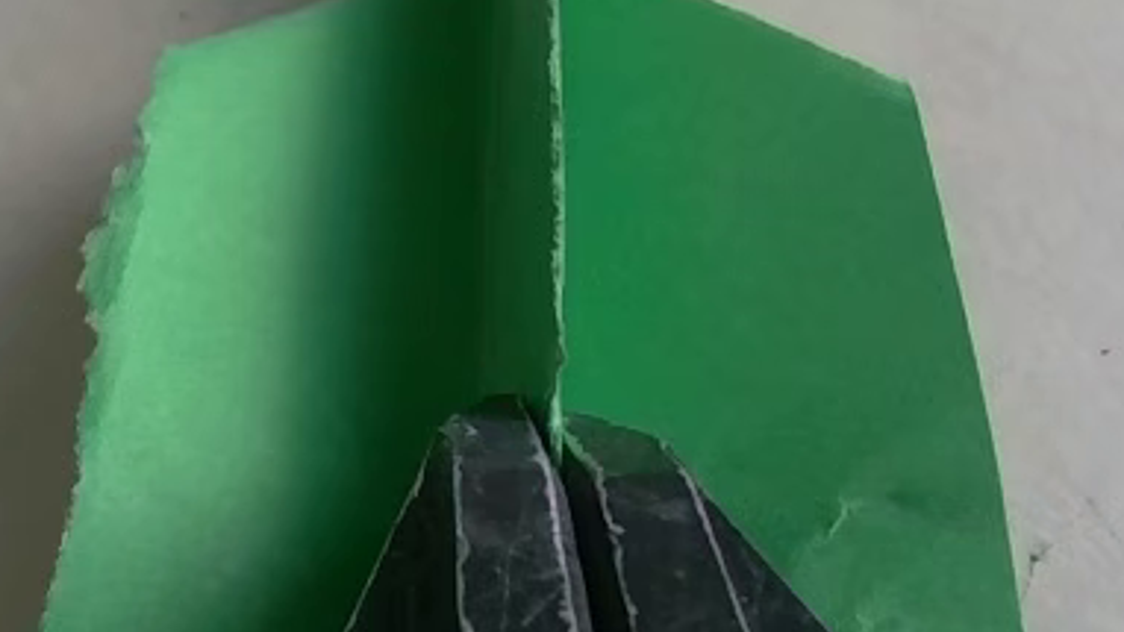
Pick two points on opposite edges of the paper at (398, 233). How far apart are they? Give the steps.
Actual span ≈ 9.6 cm
Endpoints: (98, 233), (943, 233)
Apparent span = 943 − 98 = 845 px
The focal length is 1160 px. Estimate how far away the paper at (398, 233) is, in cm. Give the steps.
Depth = focal length × actual span / apparent span = 1160 × 9.6 / 845 = 13.2 cm
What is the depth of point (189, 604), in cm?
10.2
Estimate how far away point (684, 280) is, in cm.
12.3
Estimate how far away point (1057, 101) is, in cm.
15.2
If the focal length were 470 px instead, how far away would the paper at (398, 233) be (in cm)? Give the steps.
Depth = focal length × actual span / apparent span = 470 × 9.6 / 845 = 5.3 cm
